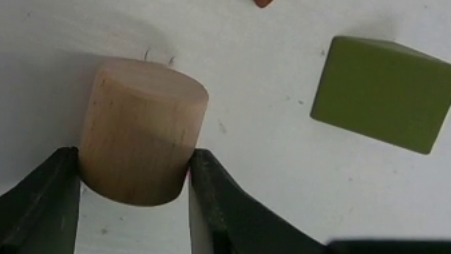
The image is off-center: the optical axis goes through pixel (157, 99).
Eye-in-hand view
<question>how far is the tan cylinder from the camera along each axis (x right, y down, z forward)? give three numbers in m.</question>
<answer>[-0.003, 0.007, 0.124]</answer>
